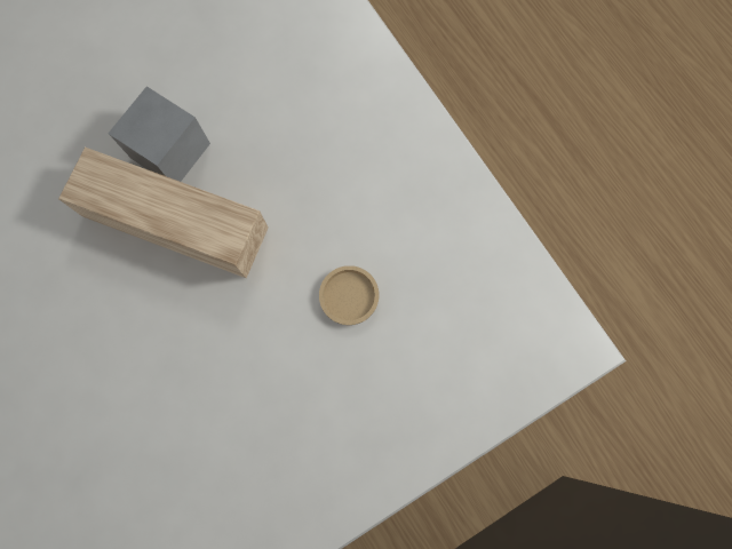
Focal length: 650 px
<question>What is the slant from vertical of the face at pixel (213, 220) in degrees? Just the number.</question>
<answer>90</answer>
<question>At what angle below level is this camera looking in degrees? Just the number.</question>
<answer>77</answer>
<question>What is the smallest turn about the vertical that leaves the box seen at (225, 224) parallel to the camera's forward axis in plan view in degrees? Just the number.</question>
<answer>65</answer>
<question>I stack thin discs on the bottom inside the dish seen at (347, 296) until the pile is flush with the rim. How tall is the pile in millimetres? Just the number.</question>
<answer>7</answer>
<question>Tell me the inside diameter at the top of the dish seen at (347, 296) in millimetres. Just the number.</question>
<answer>48</answer>
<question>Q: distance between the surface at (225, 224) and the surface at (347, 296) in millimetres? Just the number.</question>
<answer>129</answer>
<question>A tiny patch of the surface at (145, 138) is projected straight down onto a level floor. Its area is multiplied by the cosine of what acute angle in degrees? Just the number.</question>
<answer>0</answer>
